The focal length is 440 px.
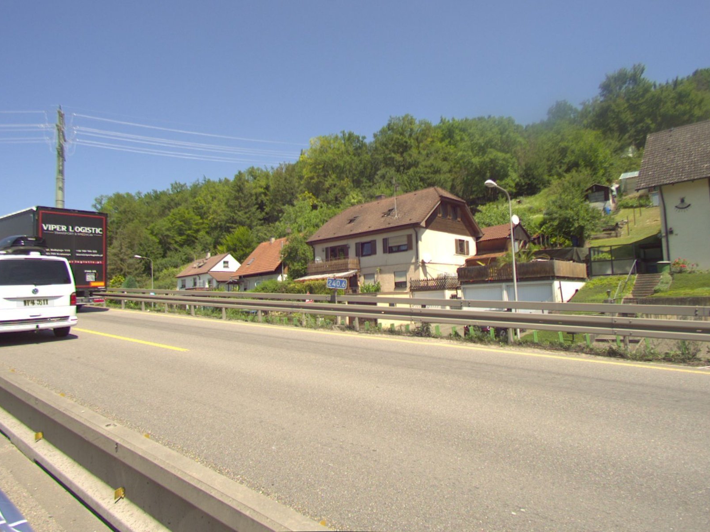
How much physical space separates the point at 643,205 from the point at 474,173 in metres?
27.0

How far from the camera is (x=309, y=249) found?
46.8 meters

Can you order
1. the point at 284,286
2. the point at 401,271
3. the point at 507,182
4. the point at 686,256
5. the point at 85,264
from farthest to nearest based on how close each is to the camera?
1. the point at 507,182
2. the point at 284,286
3. the point at 401,271
4. the point at 686,256
5. the point at 85,264

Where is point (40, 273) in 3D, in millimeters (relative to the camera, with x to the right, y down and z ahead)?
(-6105, 137, 8289)

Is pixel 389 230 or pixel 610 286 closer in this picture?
pixel 610 286

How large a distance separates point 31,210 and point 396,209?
27.6 metres

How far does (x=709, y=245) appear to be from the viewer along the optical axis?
90.7 ft

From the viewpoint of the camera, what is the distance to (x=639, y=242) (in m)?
37.7

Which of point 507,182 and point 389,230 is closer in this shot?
point 389,230

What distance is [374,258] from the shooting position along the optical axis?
3691cm

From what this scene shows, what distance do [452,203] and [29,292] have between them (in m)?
32.9

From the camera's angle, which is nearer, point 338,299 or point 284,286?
point 338,299

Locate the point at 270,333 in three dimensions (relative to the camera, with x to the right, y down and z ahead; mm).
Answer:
(-2157, 1677, 11179)

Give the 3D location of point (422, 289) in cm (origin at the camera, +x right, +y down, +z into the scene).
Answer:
(479, 163, 3186)

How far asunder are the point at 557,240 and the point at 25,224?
37.7m

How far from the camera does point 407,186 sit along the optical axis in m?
70.8

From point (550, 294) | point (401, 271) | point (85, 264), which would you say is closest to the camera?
point (85, 264)

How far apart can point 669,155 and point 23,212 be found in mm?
37039

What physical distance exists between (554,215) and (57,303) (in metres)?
38.7

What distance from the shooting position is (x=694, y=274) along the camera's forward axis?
26.5 meters

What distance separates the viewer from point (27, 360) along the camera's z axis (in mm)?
7669

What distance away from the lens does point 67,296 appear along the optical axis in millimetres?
8498

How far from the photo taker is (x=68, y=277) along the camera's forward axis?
8733 millimetres
